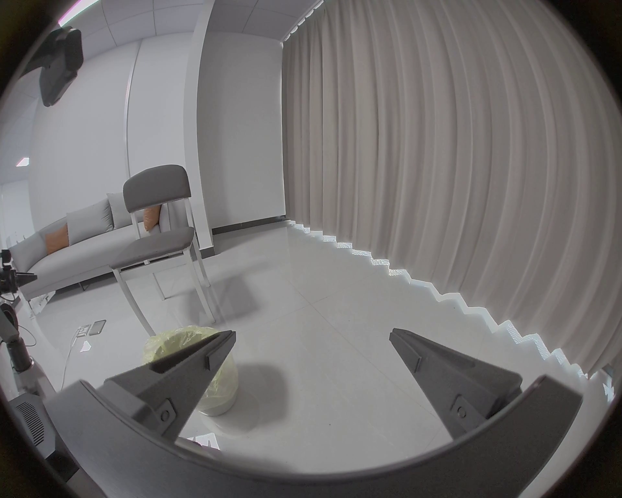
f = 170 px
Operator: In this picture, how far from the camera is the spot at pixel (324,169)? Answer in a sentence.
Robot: I'd estimate 1.55 m.
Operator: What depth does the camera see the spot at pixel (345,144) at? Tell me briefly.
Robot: Close to 1.27 m.
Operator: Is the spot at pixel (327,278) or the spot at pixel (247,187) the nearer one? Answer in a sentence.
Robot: The closer one is the spot at pixel (327,278).
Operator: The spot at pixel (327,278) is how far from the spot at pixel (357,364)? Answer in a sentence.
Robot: I get 0.63 m.
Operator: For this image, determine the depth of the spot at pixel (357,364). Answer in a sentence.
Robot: The depth is 0.56 m.
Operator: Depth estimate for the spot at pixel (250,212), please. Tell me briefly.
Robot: Somewhere near 2.21 m.
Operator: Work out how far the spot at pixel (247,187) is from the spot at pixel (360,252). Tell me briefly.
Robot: Best guess: 1.66 m.
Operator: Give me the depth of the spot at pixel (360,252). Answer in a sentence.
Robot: That's 1.46 m.
